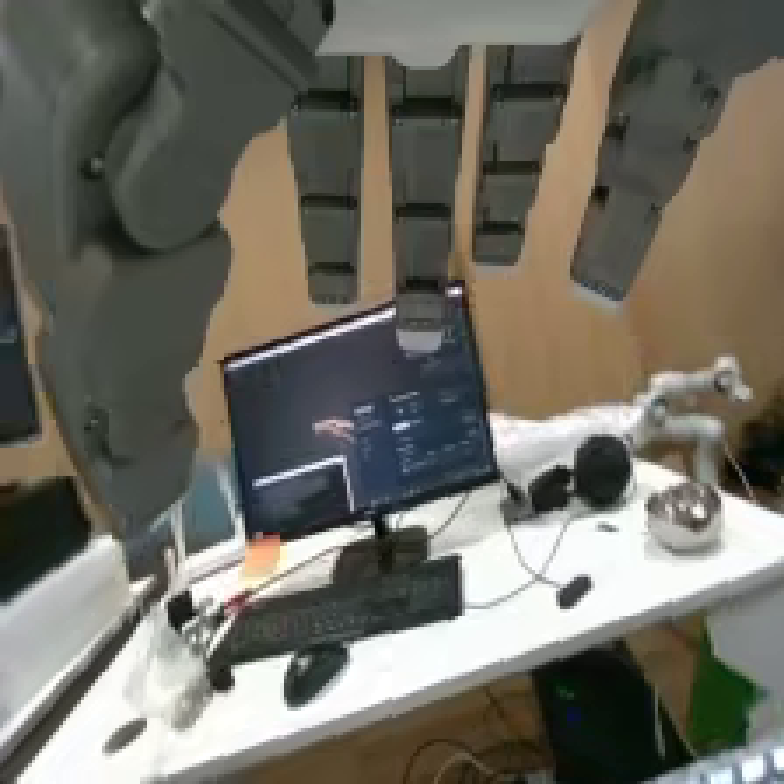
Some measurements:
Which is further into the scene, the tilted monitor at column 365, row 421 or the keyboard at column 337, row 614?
The tilted monitor is farther.
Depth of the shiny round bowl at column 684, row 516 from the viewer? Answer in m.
Around 0.755 metres.
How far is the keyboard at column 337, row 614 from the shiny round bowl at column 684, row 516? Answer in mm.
About 588 millimetres apart.
